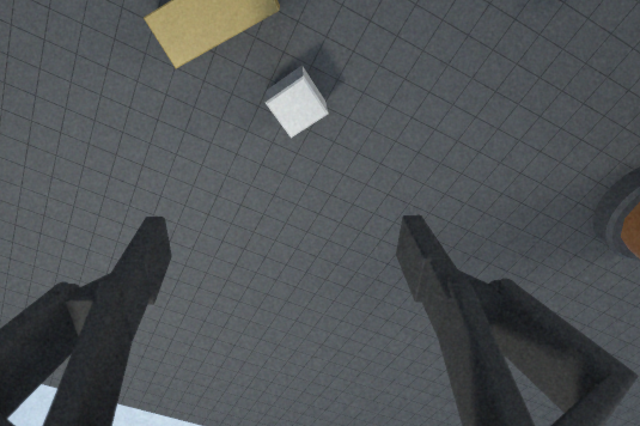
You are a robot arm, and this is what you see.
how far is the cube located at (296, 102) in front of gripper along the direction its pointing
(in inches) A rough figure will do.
The cube located at (296, 102) is 4 inches ahead.
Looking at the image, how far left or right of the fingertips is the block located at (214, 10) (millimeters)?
39 millimeters left.
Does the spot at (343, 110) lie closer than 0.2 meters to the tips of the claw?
yes
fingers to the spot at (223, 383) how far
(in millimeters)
I'd put it at 360 millimeters.
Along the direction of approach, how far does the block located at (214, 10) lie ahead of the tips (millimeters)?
117 millimeters more.
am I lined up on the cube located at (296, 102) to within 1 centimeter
no
